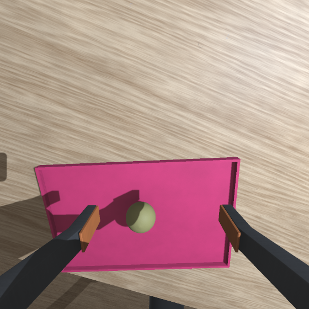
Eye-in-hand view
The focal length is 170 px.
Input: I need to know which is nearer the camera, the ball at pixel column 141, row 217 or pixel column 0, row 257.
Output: the ball at pixel column 141, row 217
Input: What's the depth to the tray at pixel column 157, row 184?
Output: 25.9 centimetres
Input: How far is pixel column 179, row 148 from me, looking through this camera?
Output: 24.7 centimetres
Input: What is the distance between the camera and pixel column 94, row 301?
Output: 122.2 centimetres
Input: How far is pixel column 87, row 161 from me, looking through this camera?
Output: 25.3 centimetres
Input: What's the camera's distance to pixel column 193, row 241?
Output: 28.9 centimetres
